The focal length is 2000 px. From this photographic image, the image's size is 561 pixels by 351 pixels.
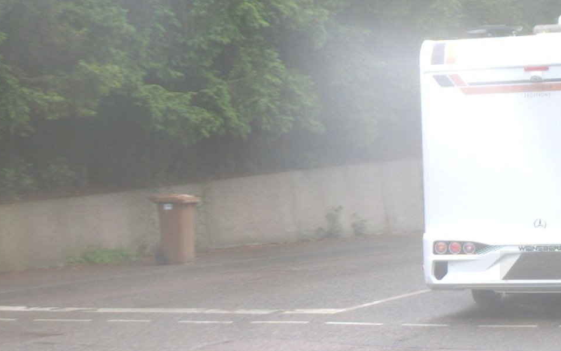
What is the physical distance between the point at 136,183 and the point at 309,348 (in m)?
13.6

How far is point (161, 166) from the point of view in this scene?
98.7 feet

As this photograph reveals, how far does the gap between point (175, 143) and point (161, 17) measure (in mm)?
2463

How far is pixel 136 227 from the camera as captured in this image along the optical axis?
93.3ft

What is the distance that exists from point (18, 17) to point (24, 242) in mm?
2922

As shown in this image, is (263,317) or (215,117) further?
(215,117)

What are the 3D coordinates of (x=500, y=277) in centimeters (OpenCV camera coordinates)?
(196, 90, 1794)

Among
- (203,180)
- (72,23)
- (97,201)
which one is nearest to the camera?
(72,23)

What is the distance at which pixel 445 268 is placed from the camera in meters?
18.0

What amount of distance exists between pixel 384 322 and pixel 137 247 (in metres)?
10.4

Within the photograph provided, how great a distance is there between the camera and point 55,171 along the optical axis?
27382 millimetres

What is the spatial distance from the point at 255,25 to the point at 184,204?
4572 millimetres

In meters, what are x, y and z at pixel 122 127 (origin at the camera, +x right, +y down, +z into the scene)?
(-2.24, -0.68, 28.31)

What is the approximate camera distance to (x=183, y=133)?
27.4 meters

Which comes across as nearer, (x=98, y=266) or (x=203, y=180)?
(x=98, y=266)

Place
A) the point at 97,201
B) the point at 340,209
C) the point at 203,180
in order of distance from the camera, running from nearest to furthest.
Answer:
the point at 97,201
the point at 203,180
the point at 340,209

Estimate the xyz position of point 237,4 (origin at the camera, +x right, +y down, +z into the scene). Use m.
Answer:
(-0.61, -2.41, 28.49)

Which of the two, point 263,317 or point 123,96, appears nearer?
point 263,317

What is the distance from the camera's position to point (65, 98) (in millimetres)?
25443

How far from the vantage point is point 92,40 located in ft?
84.8

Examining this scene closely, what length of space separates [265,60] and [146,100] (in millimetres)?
3809

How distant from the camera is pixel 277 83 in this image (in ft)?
95.4

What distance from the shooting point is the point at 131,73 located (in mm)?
25717
